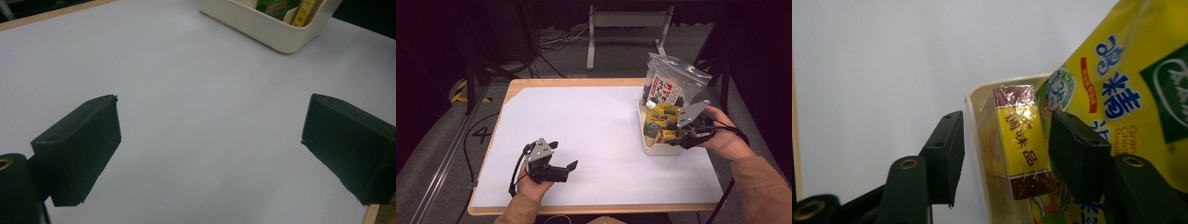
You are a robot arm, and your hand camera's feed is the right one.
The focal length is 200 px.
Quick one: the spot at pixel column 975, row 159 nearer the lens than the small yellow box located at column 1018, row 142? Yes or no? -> No.
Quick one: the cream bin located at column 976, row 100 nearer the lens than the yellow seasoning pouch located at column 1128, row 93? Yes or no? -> No.
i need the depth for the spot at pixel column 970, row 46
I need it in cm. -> About 25.4 cm.
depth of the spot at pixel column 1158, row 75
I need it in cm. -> About 7.2 cm.
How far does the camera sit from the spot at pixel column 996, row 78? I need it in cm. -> About 25.1 cm.
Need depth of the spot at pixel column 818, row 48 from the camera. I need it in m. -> About 0.216 m.
